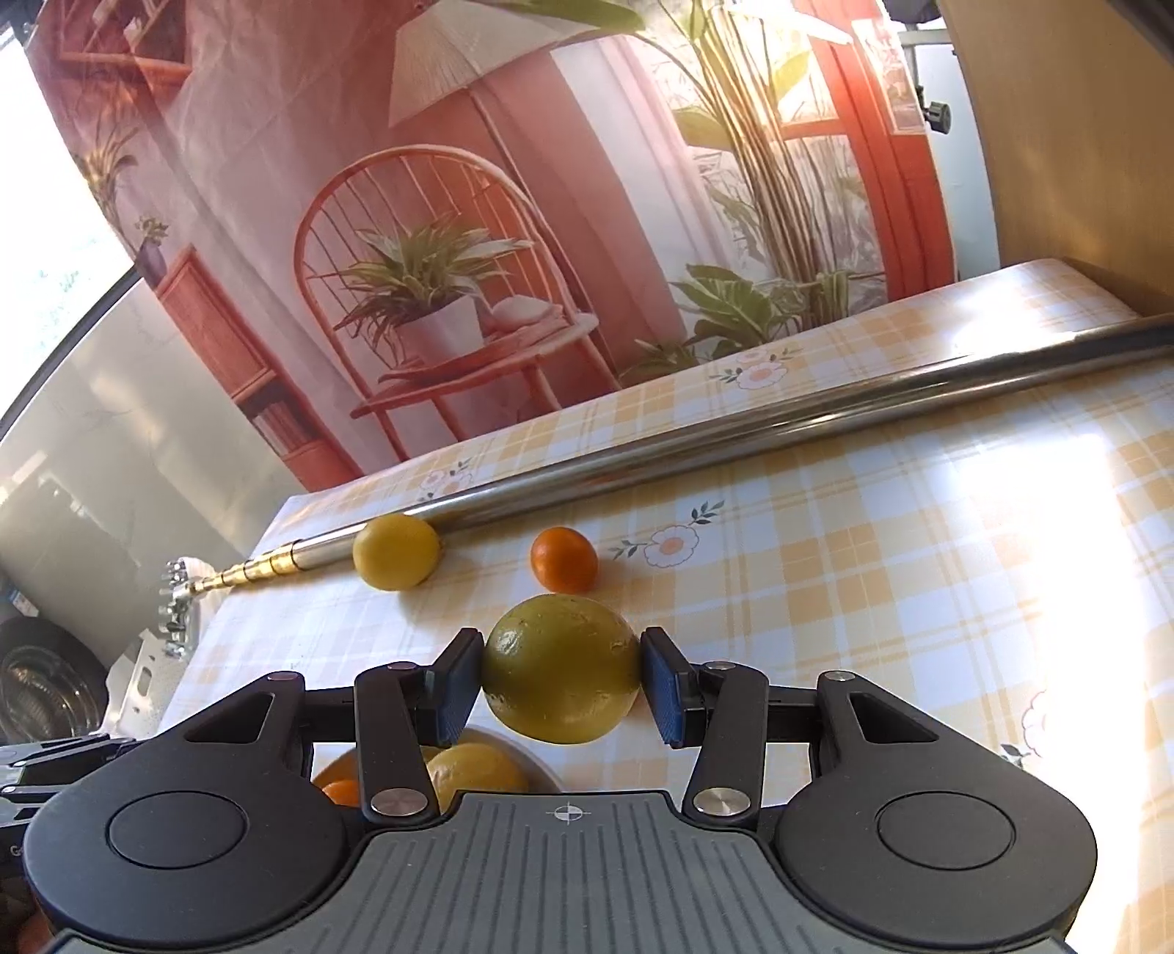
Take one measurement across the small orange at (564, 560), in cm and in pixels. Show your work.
Physical span ≈ 3.7 cm
Opposite edges: (530, 560), (598, 560)
Span in the image = 598 − 530 = 68 px
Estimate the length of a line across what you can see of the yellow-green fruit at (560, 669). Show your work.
Physical span ≈ 3.6 cm
Opposite edges: (560, 594), (560, 743)
Span in the image = 743 − 594 = 149 px
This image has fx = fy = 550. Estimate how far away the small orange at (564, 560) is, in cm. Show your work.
Depth = focal length × physical span / span in the image = 550 × 3.7 / 68 = 29.9 cm
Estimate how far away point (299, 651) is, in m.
0.395
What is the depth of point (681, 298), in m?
0.669
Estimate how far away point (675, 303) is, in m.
0.675
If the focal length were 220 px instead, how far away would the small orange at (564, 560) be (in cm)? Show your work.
Depth = focal length × physical span / span in the image = 220 × 3.7 / 68 = 12.0 cm
